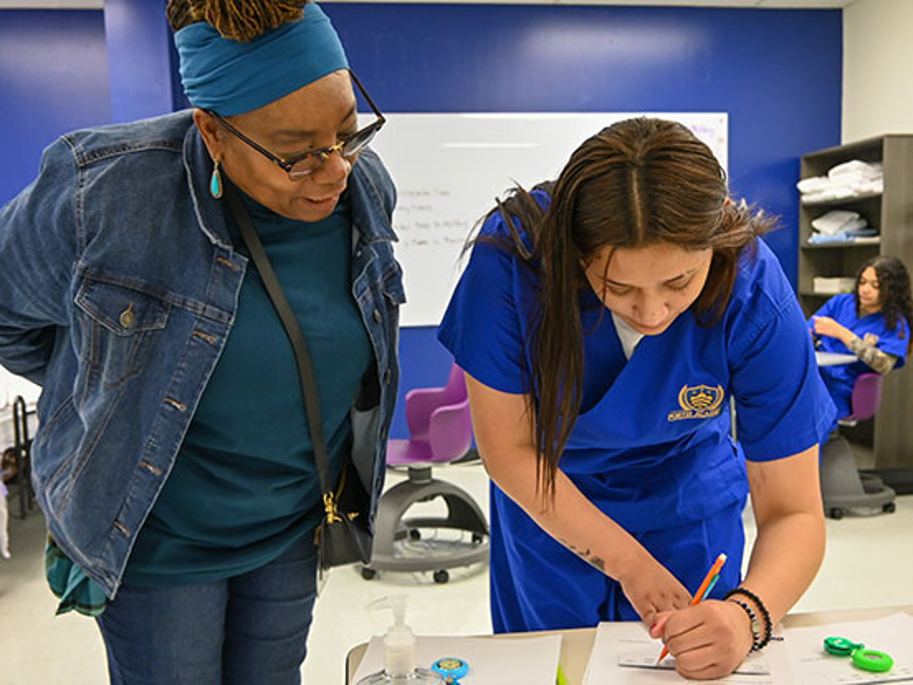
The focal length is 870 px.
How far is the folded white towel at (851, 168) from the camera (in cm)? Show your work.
Endpoints: (827, 170), (883, 167)
True size ≈ 30.4 cm
Size in pixels = √((883 - 827)² + (170 - 167)²) = 56 px
Distance = focal length × true size / size in pixels = 870 × 30.4 / 56 = 472.3 cm
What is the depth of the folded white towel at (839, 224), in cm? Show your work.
Endpoints: (811, 227), (865, 219)
True size ≈ 32.1 cm
Size in pixels = √((865 - 811)² + (227 - 219)²) = 55 px
Distance = focal length × true size / size in pixels = 870 × 32.1 / 55 = 507.8 cm
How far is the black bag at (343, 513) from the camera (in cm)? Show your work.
Endpoints: (347, 468), (360, 563)
True size ≈ 13.1 cm
Size in pixels = √((360 - 347)² + (563 - 468)²) = 96 px
Distance = focal length × true size / size in pixels = 870 × 13.1 / 96 = 118.7 cm
